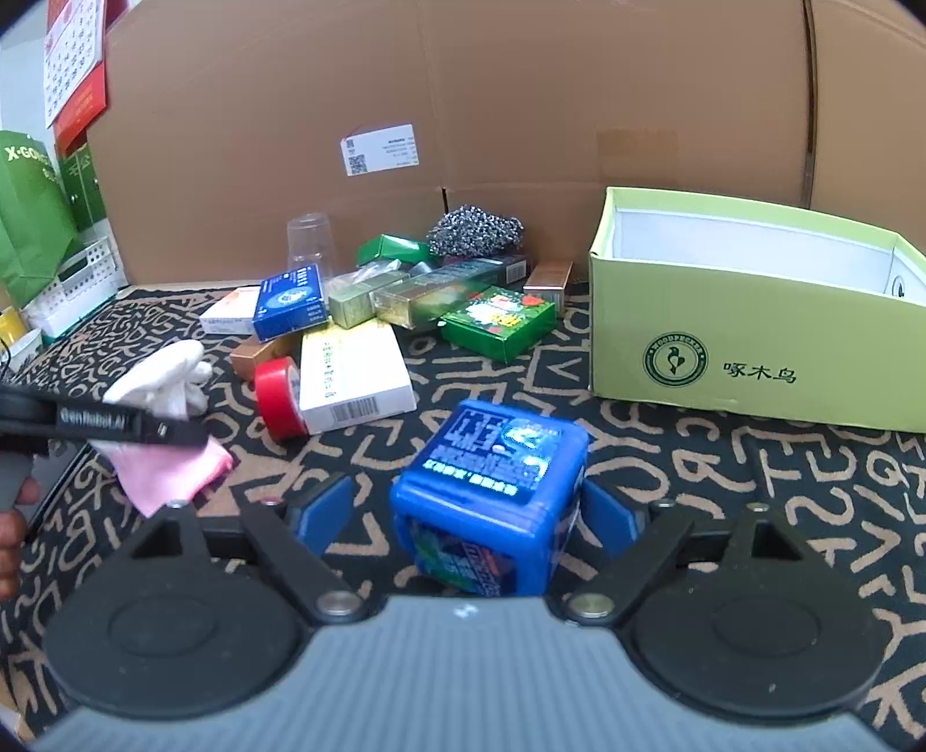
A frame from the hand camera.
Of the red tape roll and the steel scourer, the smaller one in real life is the red tape roll.
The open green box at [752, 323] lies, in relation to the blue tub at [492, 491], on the right side of it in the image.
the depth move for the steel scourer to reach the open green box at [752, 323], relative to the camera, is closer
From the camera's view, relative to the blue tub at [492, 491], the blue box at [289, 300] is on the left.
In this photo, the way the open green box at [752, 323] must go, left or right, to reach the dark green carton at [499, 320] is left.
